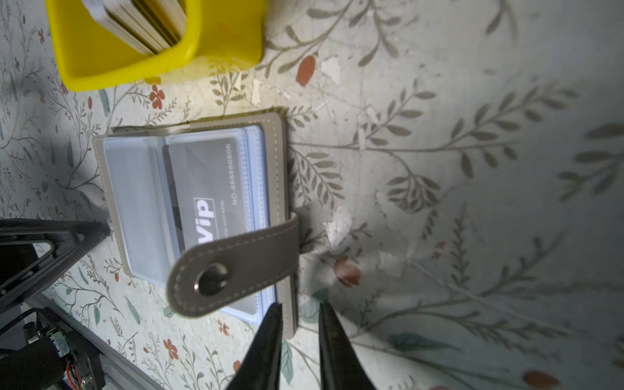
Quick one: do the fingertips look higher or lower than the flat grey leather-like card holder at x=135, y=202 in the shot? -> Lower.
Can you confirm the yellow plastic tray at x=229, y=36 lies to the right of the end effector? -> No.
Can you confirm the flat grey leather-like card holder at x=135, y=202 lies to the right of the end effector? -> No.
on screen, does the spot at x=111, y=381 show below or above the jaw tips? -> Below.
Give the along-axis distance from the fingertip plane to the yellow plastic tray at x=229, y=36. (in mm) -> 24 millimetres.
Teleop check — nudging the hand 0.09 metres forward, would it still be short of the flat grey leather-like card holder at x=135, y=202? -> No.
